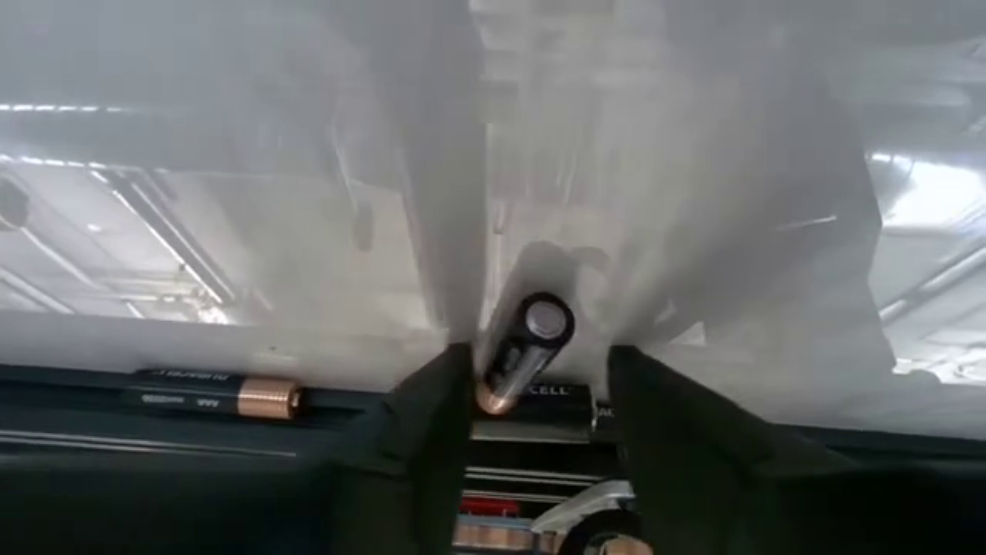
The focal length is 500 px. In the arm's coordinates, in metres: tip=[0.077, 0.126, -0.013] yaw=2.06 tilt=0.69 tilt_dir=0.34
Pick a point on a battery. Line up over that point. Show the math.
Battery: pixel (524, 353)
Going straight down, the gripper lands at: (543, 369)
Gap right in the picture ≈ -0.006 m
Gap up in the picture ≈ 0.026 m
Picture right, in the arm's axes = (cos(yaw), sin(yaw)) = (cos(2.06), sin(2.06)) = (-0.470, 0.883)
Picture up, in the arm's axes = (-sin(yaw), cos(yaw)) = (-0.883, -0.470)
Move = gap right × picture right + gap up × picture up = -0.006 × (-0.470, 0.883) + 0.026 × (-0.883, -0.470) = (-0.020, -0.018) m
New position = tip + move = (0.077, 0.126) + (-0.020, -0.018) = (0.057, 0.108) m
Length of the move = √((-0.020)² + (-0.018)²) = 0.027 m
Lined up before moving (within 0.02 m)? 0.027 ≥ 0.02, so no
